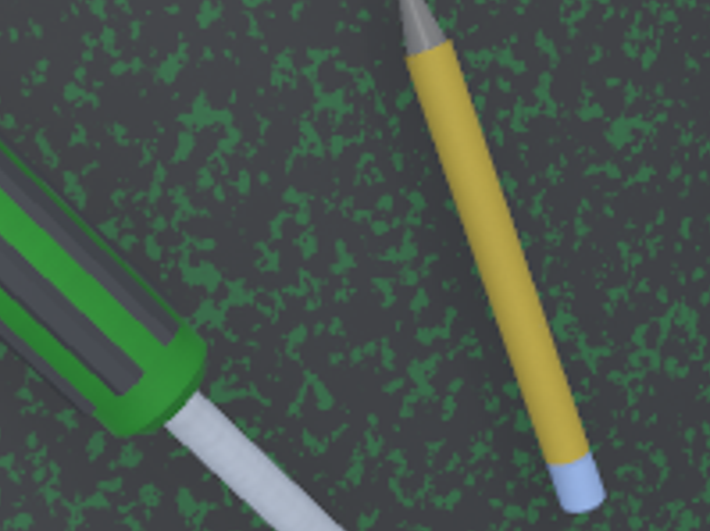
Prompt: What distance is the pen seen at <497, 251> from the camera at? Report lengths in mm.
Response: The camera is 266 millimeters from the pen seen at <497, 251>.

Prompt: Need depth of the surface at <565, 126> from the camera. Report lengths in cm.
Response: The surface at <565, 126> sits about 28.2 centimeters away.

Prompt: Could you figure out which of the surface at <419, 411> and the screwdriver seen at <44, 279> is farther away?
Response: The surface at <419, 411>, it's more distant.

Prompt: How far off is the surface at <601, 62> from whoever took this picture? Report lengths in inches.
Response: Roughly 11.2 inches from the viewpoint.

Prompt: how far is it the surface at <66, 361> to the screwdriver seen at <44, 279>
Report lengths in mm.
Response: That's roughly 15 millimeters.

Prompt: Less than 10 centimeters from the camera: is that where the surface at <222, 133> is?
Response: No.

